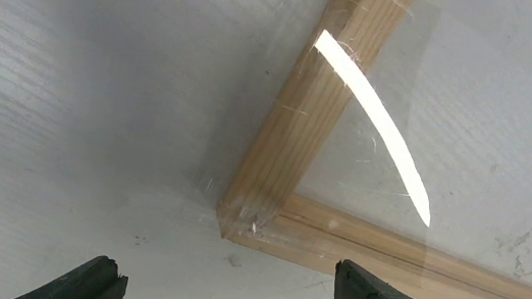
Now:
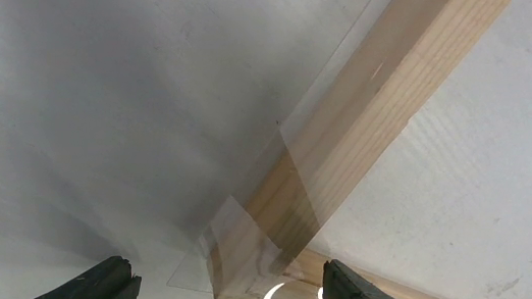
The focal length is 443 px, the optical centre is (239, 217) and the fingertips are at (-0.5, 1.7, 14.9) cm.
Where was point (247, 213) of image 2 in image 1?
[245, 161]
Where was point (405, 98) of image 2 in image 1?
[370, 32]
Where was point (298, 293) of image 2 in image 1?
[299, 234]
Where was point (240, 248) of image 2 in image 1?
[240, 192]
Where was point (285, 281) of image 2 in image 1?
[286, 222]
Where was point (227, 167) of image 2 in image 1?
[225, 117]
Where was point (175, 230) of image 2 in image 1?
[182, 179]
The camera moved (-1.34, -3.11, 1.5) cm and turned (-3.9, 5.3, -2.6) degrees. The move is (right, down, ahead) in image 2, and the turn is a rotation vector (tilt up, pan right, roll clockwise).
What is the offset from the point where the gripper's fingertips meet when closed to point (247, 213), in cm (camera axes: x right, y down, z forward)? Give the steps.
Match in image 1: (245, 161)
Lens distortion: small
Corrected for the turn = (245, 161) rotated by (3.9, -5.3, 2.6) degrees = (207, 129)
Shift in y = 129 − 213 = -84 px
Pixels from centre = 129 − 217 = -88 px
Depth = (focal length × move down − pixels from centre × move ahead) ÷ shift = (443 × (-3.11) − (-88) × 1.5) ÷ (-84) = (-1377.73 − (-132)) ÷ (-84) = -1245.73 ÷ (-84) = 14.8 cm
Right of the camera = (x − centre x) × depth ÷ focal length = (247 − 239) × 14.8 ÷ 443 = 0.3 cm
Down from the camera = (y − centre y) × depth ÷ focal length = (213 − 217) × 14.8 ÷ 443 = -0.1 cm
From the fingertips = (right, down, depth) − fingertips = (0.3, -0.1, 14.8) − (-0.5, 1.7, 14.9) = (0.8, -1.8, -0.1) cm
If I closed now, would that point be between the fingertips? maybe
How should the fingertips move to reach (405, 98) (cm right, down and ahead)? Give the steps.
Match in image 1: (370, 32)
Lens distortion: small
Corrected for the turn = (370, 32) rotated by (3.9, -5.3, 2.6) degrees = (339, 6)
Shift in y = 6 − 98 = -92 px
Pixels from centre = 6 − 217 = -211 px
Depth = (focal length × move down − pixels from centre × move ahead) ÷ shift = (443 × (-3.11) − (-211) × 1.5) ÷ (-92) = (-1377.73 − (-316.5)) ÷ (-92) = -1061.23 ÷ (-92) = 11.5 cm
Right of the camera = (x − centre x) × depth ÷ focal length = (405 − 239) × 11.5 ÷ 443 = 4.3 cm
Down from the camera = (y − centre y) × depth ÷ focal length = (98 − 217) × 11.5 ÷ 443 = -3.1 cm
From the fingertips = (right, down, depth) − fingertips = (4.3, -3.1, 11.5) − (-0.5, 1.7, 14.9) = (4.8, -4.8, -3.4) cm
If I closed now, would that point be between the fingertips? no
